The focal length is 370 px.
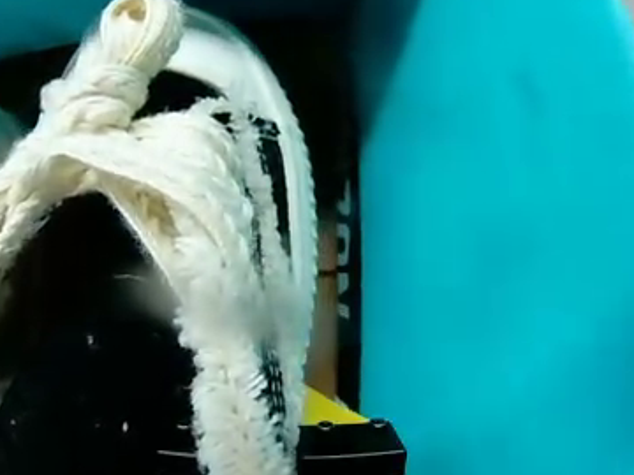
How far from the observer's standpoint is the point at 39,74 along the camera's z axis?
15.1 centimetres

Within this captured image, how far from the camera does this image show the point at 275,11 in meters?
0.165

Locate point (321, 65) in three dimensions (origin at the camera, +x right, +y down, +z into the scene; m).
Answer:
(0.004, -0.089, 0.180)

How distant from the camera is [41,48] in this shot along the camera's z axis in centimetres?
14.5

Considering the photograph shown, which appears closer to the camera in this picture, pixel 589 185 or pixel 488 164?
pixel 589 185

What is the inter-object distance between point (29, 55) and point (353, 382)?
24.7 centimetres

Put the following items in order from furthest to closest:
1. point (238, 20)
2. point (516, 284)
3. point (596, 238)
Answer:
point (238, 20), point (516, 284), point (596, 238)

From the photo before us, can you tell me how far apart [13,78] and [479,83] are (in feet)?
0.755

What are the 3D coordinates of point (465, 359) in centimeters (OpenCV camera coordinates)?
(4.2, 3.3, 9.4)

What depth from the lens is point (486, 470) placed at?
0.079 meters

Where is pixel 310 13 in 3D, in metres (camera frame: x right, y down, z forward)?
(-0.001, -0.116, 0.168)

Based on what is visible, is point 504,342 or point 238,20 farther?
point 238,20

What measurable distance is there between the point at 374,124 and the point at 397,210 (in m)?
0.040

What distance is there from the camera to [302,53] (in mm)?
179

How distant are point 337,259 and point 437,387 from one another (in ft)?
0.277

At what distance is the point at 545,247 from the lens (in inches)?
2.80

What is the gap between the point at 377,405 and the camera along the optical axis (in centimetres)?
13.6

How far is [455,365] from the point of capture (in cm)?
9.8

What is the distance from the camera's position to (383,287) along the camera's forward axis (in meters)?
0.138

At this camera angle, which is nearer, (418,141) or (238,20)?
(418,141)

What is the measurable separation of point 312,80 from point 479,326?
0.470ft

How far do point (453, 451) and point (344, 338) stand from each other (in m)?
0.081

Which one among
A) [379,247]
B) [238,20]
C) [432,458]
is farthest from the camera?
[238,20]
